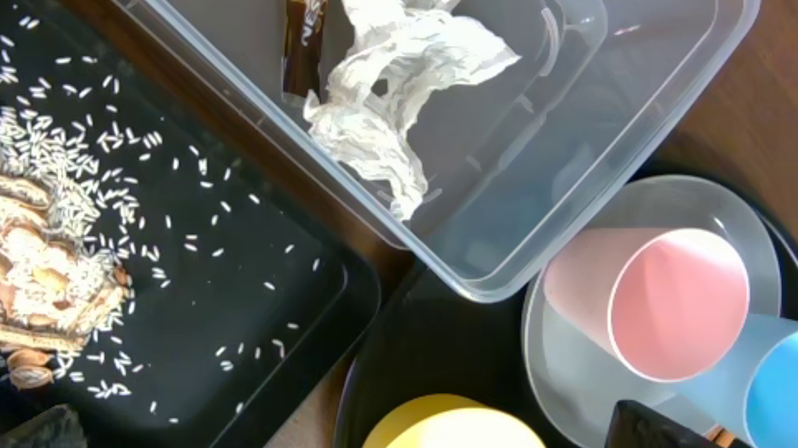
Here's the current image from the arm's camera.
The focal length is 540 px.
Q: Quick one: is the white tissue located at <427, 50> leftward of the tool tip? (yes/no)
A: no
Q: Sideways move to line up with the black tray located at <214, 309>, please. Report lengths in mm. Leave out the unit. Use signs: + is left.
A: +77
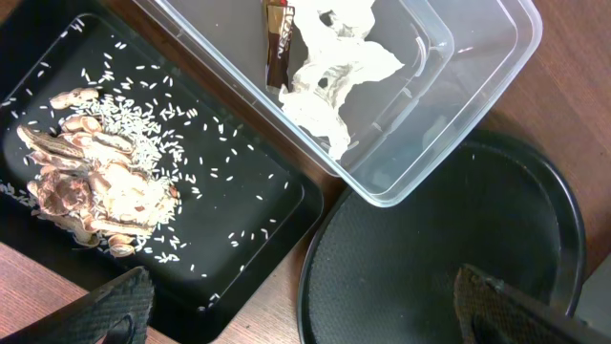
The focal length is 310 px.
Q: Quick one: is the black tray located at <489, 216> leftward of the tool tip? (yes/no)
A: no
Q: Sideways move to line up with the brown wrapper, please. Report lengths in mm. Leave out the unit. Positive means left.
A: +24
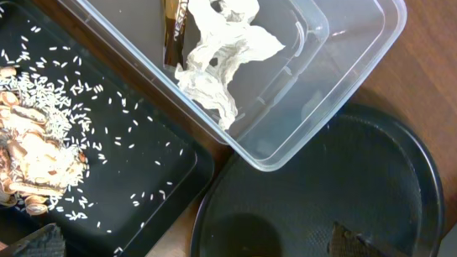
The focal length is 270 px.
Q: Quick one: is the black tray located at <358, 180> leftward of the tool tip? (yes/no)
A: no
Q: Sideways move to line up with the brown wrapper, please. Report lengths in mm. Leave out the unit. Use signs: + is left.
A: +21
